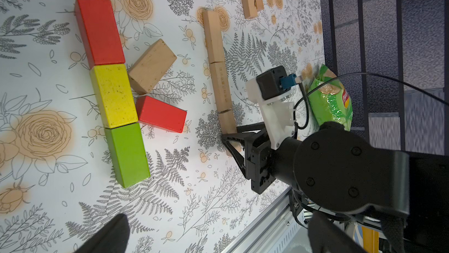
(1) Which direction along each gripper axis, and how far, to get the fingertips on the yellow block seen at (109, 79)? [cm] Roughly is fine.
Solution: Using the gripper's own axes, the move from the fingertips to the yellow block seen at (109, 79) is 11 centimetres left, 4 centimetres up and 12 centimetres forward.
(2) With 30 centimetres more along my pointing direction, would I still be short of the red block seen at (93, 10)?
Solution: No.
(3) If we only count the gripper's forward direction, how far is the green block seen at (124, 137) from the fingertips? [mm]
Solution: 102 millimetres more.
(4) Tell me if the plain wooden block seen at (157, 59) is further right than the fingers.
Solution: No.
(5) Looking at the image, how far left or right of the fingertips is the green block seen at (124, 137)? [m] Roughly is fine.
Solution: My estimate is 0.10 metres left.
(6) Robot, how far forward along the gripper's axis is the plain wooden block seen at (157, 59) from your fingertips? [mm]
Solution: Still 162 millimetres.
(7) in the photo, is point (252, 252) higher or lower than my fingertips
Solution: Point (252, 252) is lower in the photo.
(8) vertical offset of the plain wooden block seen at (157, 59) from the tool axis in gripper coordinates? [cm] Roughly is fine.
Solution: In the end effector's frame, the vertical correction needed to align with the plain wooden block seen at (157, 59) is 5 centimetres up.
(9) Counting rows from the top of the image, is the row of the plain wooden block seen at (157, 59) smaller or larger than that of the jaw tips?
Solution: The row number is smaller for the plain wooden block seen at (157, 59).
